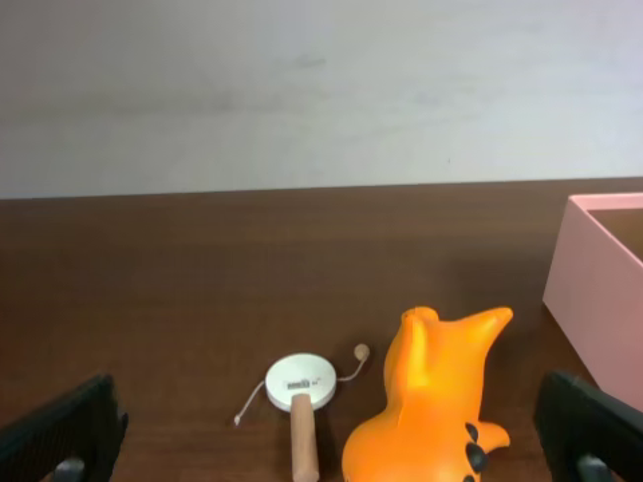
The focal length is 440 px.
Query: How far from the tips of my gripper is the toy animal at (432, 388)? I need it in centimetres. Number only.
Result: 15.4
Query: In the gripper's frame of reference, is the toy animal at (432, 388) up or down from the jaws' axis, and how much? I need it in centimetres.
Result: 10.1 down
